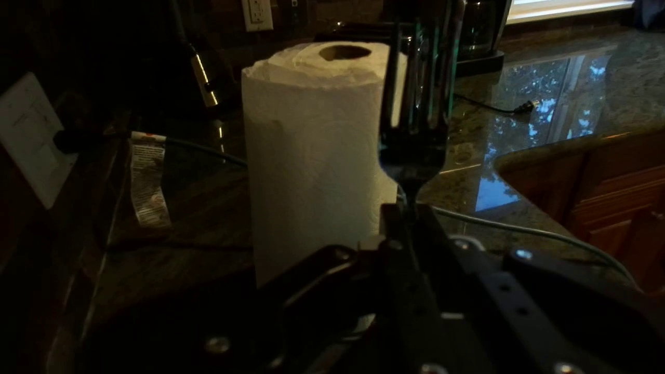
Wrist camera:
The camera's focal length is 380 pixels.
Of the paper towel roll @ [316, 156] and the metal fork @ [414, 147], the one sitting further away is the paper towel roll.
As for the spot at [285, 255] and the spot at [286, 187], the farther away is the spot at [285, 255].
Measured from the camera, the spot at [283, 106] is 268 mm away.
The distance between the lens and the spot at [452, 181] is 636 mm.
In the real scene, the metal fork @ [414, 147] and the spot at [636, 36] are separated by 1521 mm, point to point.
The paper towel roll @ [316, 156] and the spot at [34, 184] are 321 mm apart.
The distance between the camera and the spot at [34, 184] comes out to 398 mm.
